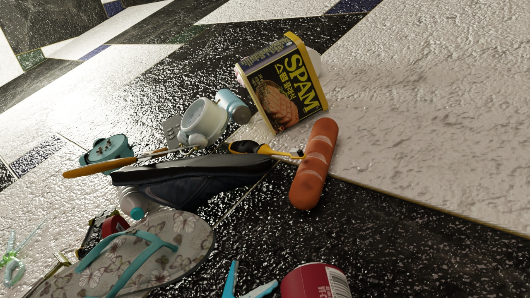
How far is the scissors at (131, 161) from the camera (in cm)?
64.0
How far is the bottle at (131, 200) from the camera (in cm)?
63.0
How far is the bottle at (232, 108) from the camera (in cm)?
74.0
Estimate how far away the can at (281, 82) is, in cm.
62.7
